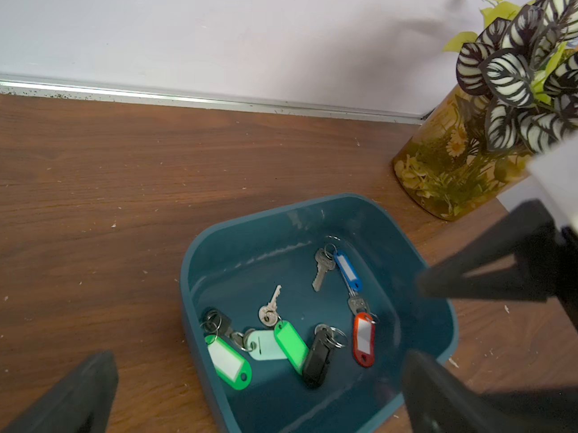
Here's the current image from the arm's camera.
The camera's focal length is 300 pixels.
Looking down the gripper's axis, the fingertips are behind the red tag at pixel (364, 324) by 15.6 cm.
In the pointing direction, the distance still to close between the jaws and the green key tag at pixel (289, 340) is 12.4 cm.
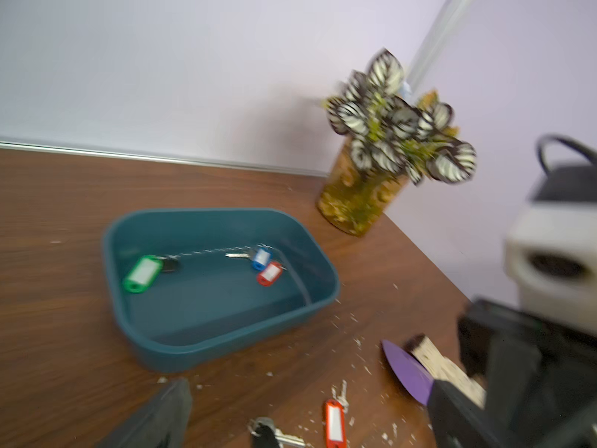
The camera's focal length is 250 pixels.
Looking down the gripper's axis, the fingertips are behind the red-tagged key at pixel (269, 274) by 24.3 cm.
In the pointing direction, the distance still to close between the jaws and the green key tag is 16.7 cm.
